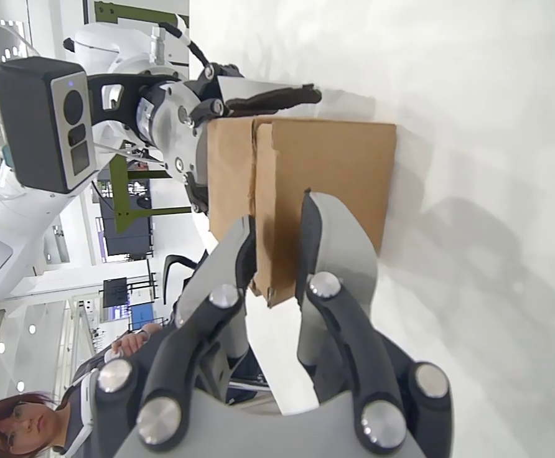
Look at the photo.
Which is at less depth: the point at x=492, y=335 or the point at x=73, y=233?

The point at x=492, y=335.

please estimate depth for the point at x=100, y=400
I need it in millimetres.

Approximately 64 mm.

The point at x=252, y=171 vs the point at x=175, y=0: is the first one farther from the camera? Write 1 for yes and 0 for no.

0

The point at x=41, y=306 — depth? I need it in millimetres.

Approximately 5389 mm.

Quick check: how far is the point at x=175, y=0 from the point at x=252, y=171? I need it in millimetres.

Approximately 1499 mm.

